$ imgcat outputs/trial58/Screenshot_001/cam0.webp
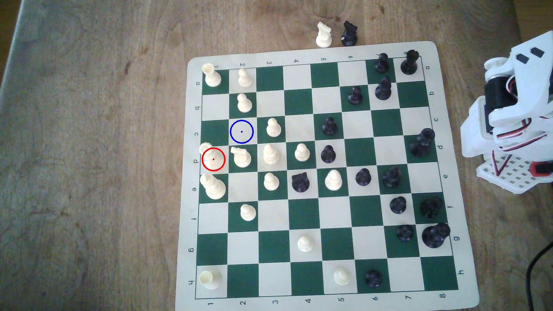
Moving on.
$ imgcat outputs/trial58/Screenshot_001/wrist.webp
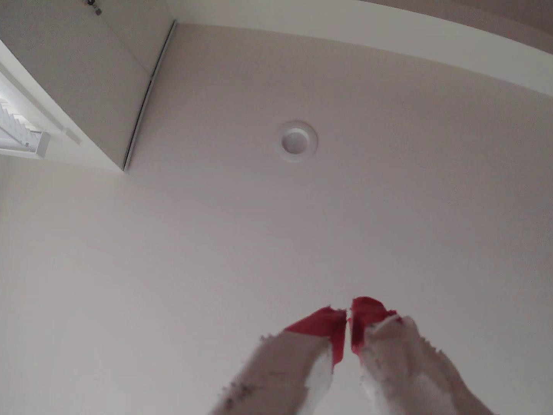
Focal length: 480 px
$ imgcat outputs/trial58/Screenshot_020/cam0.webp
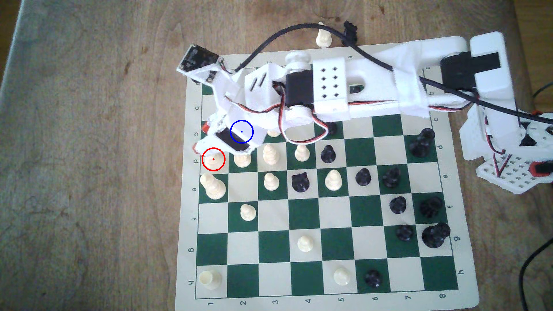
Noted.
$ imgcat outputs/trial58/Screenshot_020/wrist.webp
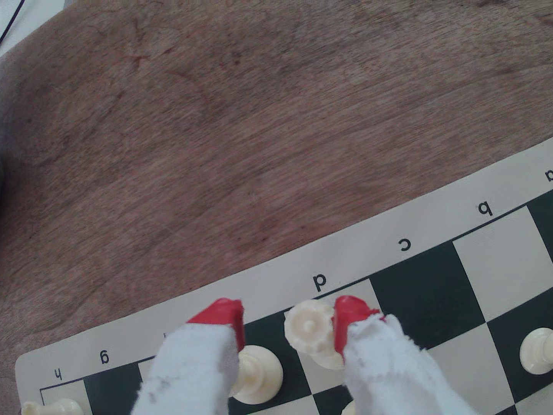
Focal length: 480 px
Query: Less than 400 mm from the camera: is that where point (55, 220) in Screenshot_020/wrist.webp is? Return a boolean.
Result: true
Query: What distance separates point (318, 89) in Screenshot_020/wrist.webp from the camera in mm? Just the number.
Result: 223
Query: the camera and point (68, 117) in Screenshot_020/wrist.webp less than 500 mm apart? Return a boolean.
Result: true
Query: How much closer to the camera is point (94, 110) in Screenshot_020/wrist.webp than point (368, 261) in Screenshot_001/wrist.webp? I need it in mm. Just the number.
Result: 841
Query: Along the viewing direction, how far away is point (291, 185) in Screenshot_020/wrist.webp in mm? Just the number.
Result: 210
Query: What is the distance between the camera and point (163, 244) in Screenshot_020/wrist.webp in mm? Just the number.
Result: 219
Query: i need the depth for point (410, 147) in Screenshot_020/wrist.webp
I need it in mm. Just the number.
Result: 200
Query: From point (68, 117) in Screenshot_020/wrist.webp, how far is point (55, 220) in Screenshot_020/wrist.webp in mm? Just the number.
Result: 70
